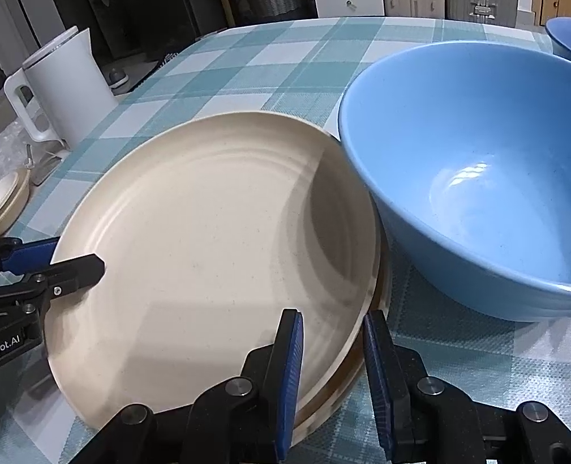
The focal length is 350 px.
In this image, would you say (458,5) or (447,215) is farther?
(458,5)

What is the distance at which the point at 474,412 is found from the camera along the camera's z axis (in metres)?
0.058

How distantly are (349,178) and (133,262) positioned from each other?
0.123 meters

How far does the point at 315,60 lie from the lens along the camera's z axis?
1.233ft

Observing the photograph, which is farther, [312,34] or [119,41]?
[119,41]

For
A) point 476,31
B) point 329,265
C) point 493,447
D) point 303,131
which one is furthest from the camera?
point 476,31

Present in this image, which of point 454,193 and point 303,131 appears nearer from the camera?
point 303,131

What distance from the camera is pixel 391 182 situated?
0.586 ft

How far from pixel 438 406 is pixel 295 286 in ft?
0.316

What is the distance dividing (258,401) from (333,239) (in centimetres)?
9.6

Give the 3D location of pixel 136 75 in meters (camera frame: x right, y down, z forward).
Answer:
(-1.167, -1.170, 2.280)

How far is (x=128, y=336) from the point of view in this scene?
155 millimetres

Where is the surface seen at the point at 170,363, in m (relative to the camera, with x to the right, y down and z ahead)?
(-0.054, 0.059, 0.146)

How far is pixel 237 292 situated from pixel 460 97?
0.600 ft

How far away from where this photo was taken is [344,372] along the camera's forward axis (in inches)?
4.52

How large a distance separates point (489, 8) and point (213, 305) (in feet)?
6.395

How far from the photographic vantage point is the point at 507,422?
0.057 metres

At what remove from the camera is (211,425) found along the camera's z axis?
6.1 cm

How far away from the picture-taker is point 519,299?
0.303 feet

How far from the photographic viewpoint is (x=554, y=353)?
14.0 cm

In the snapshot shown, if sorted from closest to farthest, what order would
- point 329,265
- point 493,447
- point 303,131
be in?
point 493,447, point 329,265, point 303,131

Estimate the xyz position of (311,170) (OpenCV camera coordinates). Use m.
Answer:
(0.013, -0.031, 0.173)

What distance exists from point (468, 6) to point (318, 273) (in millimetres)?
1914
